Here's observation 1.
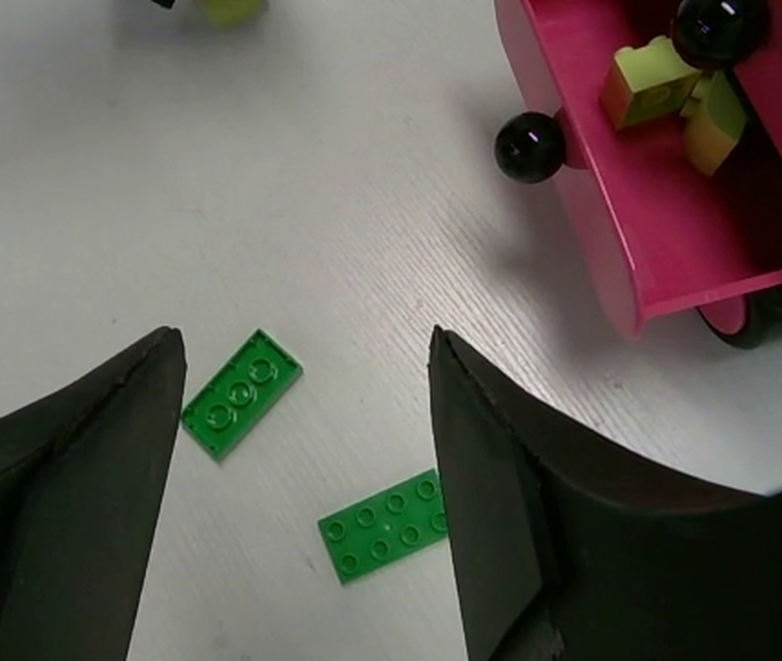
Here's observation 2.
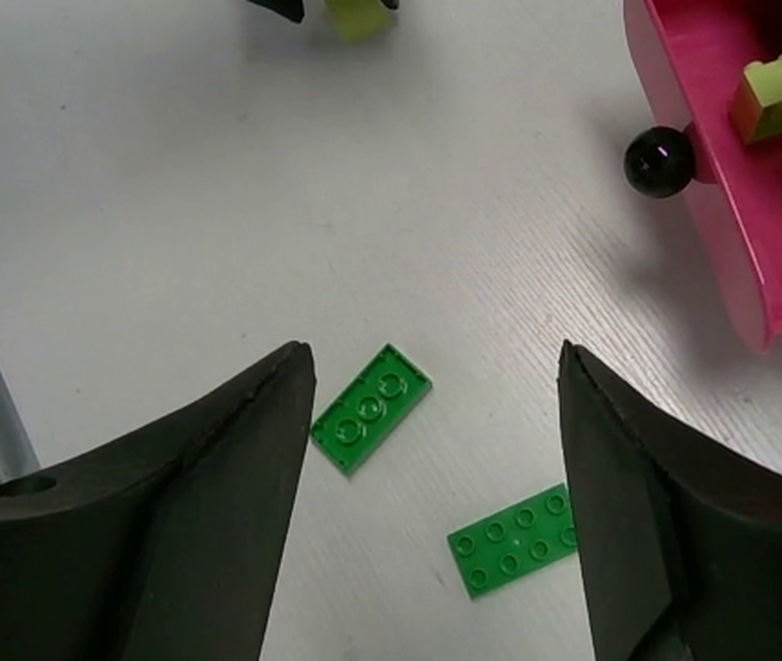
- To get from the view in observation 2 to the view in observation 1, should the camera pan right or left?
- Right
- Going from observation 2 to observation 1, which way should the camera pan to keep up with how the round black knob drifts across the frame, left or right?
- Left
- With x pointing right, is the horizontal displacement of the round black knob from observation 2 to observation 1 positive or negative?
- Negative
